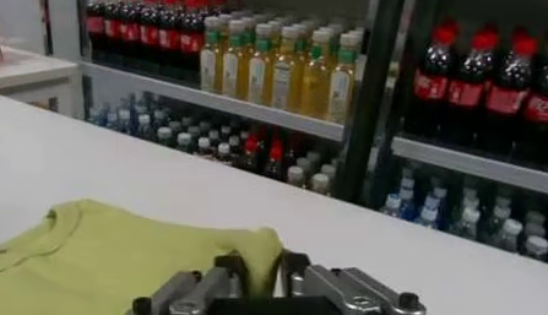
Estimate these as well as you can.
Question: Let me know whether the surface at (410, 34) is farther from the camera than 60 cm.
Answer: yes

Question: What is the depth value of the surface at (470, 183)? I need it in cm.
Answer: 104.1 cm

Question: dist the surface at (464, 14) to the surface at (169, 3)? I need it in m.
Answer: 0.763 m

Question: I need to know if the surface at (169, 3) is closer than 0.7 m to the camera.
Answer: no

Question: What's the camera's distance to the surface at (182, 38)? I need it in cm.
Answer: 109.7 cm

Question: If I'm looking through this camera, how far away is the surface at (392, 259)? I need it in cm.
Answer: 38.1 cm

